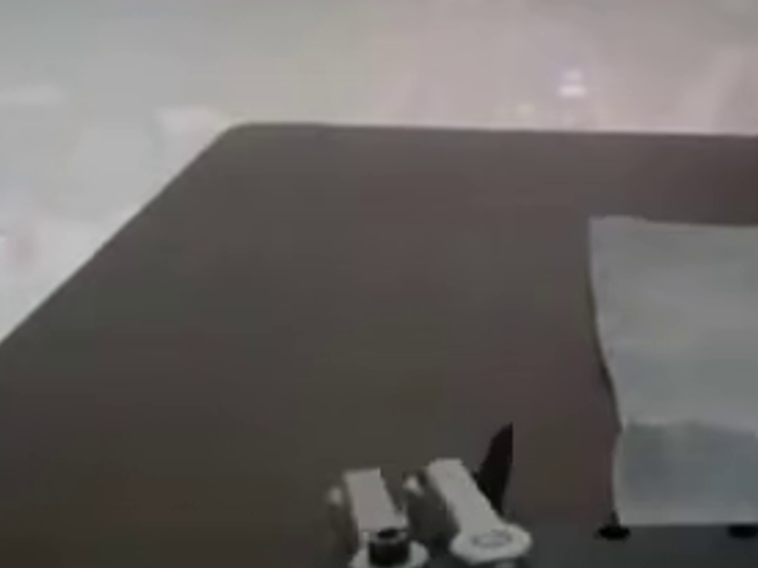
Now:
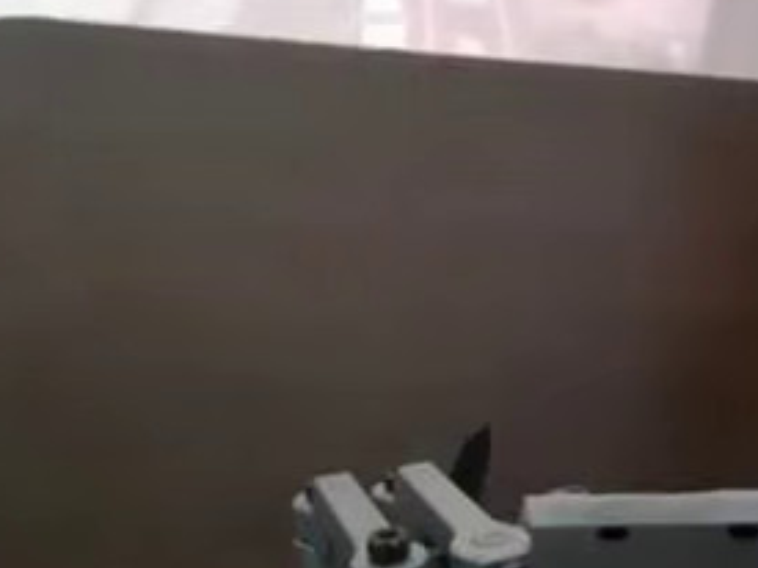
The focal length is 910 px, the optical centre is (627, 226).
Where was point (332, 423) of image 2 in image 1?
[470, 294]
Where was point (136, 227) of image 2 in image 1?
[342, 211]
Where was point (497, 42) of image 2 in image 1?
hidden
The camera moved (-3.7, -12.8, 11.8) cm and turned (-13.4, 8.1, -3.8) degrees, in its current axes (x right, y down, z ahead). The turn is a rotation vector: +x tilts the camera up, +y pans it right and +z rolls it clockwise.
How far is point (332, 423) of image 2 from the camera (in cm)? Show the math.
Same point in image 1: (470, 294)
Lens distortion: small
With the camera's turn undone = (470, 294) rotated by (13.4, -8.1, 3.8) degrees = (333, 63)
Parallax in y = 63 - 423 = -360 px
Pixels from centre = 63 - 226 = -163 px
Depth = (focal length · move down - pixels from centre · move ahead) / parallax = (910 · (-12.8) - (-163) · 11.8) / (-360) = (-11648 - (-1923.4)) / (-360) = -9724.6 / (-360) = 27.0 cm
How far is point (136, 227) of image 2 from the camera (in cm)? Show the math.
Same point in image 1: (342, 211)
Lens distortion: small
With the camera's turn undone = (342, 211) rotated by (13.4, -8.1, 3.8) degrees = (189, -40)
Parallax in y = -40 - 227 = -267 px
Pixels from centre = -40 - 226 = -266 px
Depth = (focal length · move down - pixels from centre · move ahead) / parallax = (910 · (-12.8) - (-266) · 11.8) / (-267) = (-11648 - (-3138.8)) / (-267) = -8509.2 / (-267) = 31.9 cm
